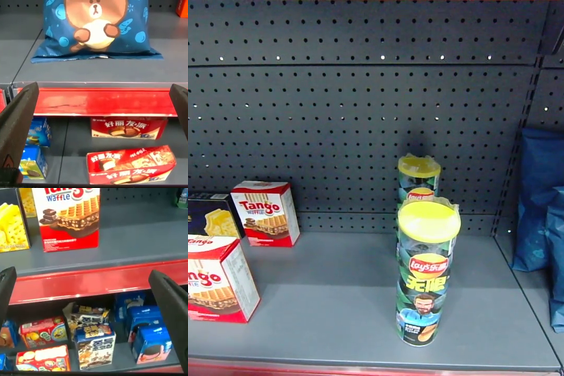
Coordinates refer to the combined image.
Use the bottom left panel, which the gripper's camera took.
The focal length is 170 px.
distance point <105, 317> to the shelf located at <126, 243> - 258 millimetres.
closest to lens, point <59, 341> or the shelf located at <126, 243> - The shelf located at <126, 243>.
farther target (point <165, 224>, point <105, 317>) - Point <105, 317>.
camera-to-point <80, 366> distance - 513 millimetres.
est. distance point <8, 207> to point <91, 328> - 350 millimetres.
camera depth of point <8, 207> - 253 millimetres.
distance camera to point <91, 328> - 473 millimetres.
